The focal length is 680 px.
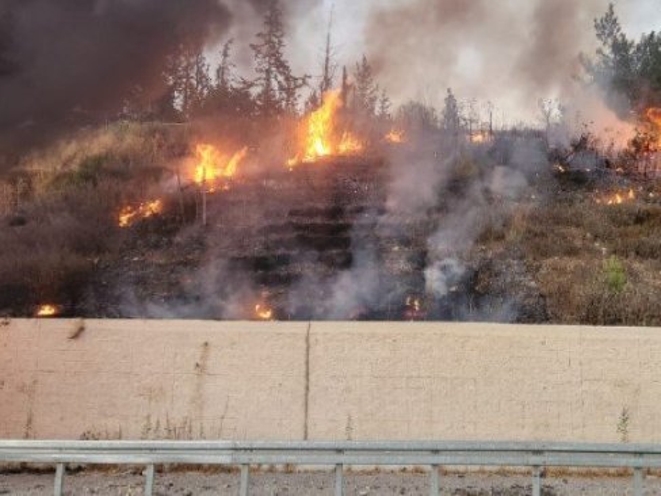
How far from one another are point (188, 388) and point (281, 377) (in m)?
1.12

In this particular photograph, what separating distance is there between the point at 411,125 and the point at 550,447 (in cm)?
2168

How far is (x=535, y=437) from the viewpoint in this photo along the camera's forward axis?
780cm

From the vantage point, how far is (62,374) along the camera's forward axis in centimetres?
847

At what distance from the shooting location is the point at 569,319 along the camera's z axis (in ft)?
39.7

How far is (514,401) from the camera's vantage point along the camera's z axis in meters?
7.92

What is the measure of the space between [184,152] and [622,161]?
14.8m

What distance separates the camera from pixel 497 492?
22.8 feet

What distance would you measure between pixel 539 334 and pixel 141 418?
4873 millimetres

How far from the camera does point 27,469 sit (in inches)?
317

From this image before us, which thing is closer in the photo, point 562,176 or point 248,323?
point 248,323

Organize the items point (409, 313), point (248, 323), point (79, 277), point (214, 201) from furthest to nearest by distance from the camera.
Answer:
point (214, 201)
point (79, 277)
point (409, 313)
point (248, 323)

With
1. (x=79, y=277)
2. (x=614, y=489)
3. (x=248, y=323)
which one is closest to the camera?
(x=614, y=489)

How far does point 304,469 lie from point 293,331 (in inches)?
62.8

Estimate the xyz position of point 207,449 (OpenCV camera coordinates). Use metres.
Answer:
(-1.12, 1.86, 6.38)

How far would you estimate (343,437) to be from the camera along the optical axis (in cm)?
800

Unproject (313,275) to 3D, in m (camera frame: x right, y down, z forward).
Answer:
(-0.36, 0.60, 14.85)

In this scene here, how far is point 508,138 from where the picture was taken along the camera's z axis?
965 inches

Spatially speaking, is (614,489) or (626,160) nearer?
(614,489)

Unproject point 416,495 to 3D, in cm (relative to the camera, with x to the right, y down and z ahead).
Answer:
(88, 253, 691)

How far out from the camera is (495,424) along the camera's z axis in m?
7.90

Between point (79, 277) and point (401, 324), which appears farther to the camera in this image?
point (79, 277)

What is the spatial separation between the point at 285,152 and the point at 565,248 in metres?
11.3
